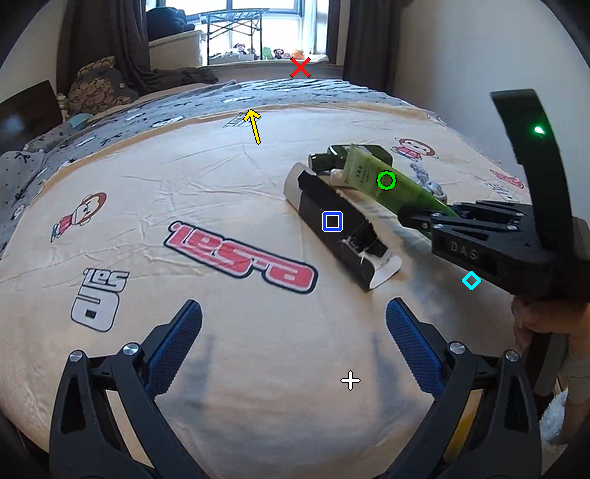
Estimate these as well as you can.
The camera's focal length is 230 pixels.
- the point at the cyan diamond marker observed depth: 160 mm
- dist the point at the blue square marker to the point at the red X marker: 1677 mm
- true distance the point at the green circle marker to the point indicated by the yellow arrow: 411 mm
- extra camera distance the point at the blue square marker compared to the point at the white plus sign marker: 58 mm
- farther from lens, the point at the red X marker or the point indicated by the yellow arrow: The point at the red X marker
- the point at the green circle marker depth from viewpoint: 185 mm
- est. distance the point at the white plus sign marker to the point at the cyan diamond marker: 145 mm
